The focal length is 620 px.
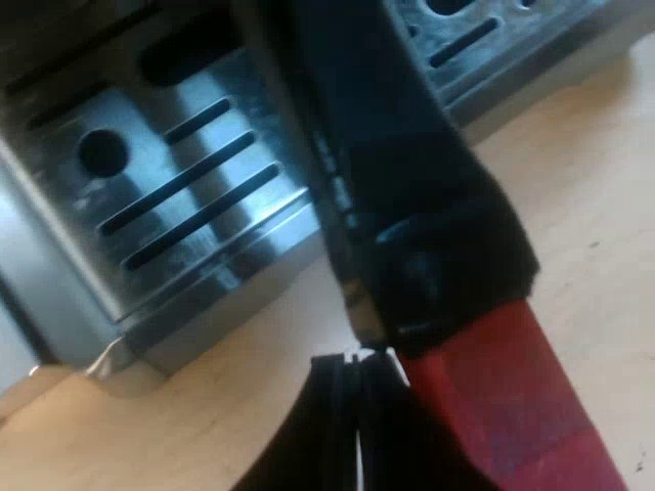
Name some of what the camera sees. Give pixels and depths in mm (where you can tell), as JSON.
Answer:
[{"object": "handle", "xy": [409, 205]}, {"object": "pale wooden table", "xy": [583, 205], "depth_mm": 313}]

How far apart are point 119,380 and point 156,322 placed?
31 mm

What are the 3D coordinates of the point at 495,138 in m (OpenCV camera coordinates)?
(0.080, -0.061, 0.312)

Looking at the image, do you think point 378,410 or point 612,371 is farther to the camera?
point 612,371

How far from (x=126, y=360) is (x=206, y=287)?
0.040m

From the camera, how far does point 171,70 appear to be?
0.235m

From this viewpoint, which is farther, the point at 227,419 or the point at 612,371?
the point at 612,371

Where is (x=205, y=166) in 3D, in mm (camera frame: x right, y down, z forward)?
(-48, -35, 230)

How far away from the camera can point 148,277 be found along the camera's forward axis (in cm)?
22.2

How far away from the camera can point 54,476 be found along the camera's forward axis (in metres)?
0.256

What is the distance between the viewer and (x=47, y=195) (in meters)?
0.220

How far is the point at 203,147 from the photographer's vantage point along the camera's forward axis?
0.232 metres

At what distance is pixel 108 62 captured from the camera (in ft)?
0.760

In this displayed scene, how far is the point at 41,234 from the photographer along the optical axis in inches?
8.55

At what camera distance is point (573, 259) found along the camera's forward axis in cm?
30.7

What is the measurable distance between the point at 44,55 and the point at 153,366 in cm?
12.4

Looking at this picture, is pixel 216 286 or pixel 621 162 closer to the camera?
pixel 216 286

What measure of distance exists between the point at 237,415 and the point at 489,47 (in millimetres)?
188
